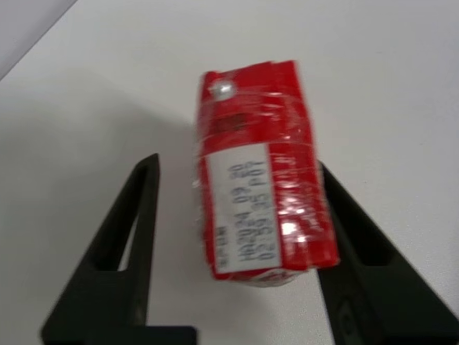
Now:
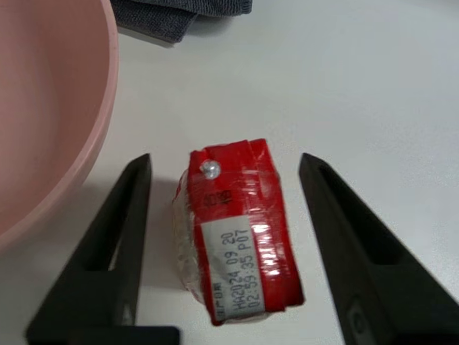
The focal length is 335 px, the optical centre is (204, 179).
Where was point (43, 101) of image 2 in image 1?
out of view
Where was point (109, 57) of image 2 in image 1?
out of view
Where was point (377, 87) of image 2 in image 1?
out of view
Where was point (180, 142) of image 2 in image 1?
out of view
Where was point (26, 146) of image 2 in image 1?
out of view
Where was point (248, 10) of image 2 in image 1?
out of view
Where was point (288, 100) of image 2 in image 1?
out of view
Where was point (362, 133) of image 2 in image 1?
out of view
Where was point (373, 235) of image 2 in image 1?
on the gripper
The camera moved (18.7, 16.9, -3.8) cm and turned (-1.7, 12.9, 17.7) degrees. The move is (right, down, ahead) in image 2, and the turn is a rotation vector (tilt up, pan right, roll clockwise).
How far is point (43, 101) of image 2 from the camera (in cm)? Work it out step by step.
Same point in image 1: out of view, so can't triangulate
Depth by eye ≈ 17.6 cm
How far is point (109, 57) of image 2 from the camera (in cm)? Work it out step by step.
Same point in image 1: out of view, so can't triangulate
Depth by eye ≈ 11.4 cm
